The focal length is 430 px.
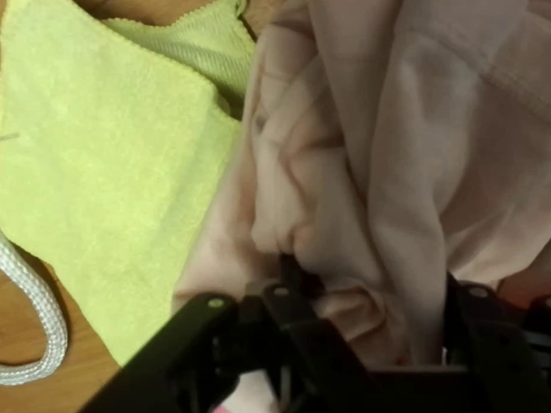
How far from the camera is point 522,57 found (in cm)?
13.6

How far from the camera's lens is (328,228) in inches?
5.39

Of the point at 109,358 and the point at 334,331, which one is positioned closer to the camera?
the point at 334,331

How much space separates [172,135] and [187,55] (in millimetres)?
33

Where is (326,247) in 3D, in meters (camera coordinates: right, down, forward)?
(0.016, 0.013, 0.137)

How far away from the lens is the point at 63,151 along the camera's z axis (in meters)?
0.20

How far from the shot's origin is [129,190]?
0.20m

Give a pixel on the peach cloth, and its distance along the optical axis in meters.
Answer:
[413,167], 0.129 meters

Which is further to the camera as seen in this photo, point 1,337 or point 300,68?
point 1,337

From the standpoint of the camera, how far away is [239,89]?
182 mm

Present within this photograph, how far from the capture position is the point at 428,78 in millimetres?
132

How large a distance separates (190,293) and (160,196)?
58mm

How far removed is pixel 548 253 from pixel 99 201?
198 mm

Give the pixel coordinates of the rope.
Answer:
[4, 259]

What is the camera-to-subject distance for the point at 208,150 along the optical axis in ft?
0.57

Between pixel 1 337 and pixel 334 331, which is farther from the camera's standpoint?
pixel 1 337

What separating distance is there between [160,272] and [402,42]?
0.14 meters

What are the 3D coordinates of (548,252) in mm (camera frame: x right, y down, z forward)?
(104, 18, 165)

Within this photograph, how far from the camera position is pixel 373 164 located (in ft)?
0.44
